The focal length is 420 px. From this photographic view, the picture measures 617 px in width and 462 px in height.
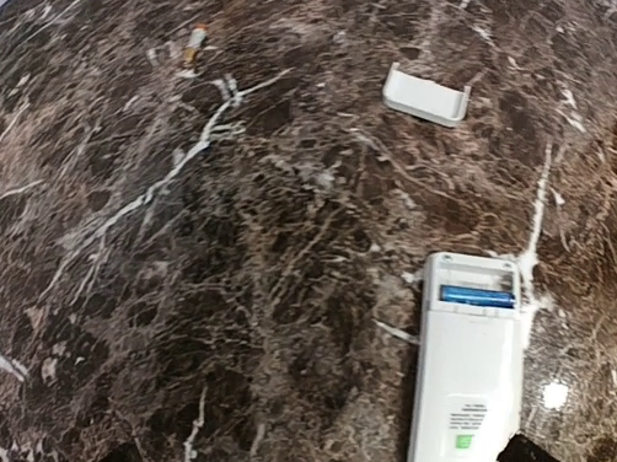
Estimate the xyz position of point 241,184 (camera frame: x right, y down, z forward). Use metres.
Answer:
(-0.040, -0.028, 0.252)

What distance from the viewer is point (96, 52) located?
309 millimetres

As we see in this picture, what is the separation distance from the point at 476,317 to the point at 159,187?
200mm

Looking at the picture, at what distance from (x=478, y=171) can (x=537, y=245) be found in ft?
0.199

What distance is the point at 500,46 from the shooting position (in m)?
0.307

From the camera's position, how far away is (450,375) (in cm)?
19.0

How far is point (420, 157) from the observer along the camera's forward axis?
0.851ft

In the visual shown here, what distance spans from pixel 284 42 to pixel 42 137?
0.200 m

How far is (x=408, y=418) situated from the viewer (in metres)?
0.198

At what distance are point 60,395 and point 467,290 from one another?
23.5cm

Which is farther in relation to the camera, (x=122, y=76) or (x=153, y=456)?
(x=122, y=76)

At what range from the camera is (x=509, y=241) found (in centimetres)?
23.6

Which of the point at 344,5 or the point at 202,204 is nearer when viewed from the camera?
the point at 202,204

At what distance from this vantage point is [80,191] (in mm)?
253

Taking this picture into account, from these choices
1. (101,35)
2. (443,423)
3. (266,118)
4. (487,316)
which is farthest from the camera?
(101,35)

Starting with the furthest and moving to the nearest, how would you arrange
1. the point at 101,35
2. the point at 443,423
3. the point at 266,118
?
the point at 101,35 > the point at 266,118 > the point at 443,423

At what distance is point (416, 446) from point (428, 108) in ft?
0.679

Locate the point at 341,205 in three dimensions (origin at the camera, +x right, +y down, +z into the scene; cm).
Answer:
(1.9, -1.5, 24.6)

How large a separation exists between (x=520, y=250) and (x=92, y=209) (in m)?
0.269

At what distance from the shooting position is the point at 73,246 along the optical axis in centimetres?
23.7

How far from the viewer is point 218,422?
198 millimetres

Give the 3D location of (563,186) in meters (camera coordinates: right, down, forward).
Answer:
(0.175, -0.032, 0.252)
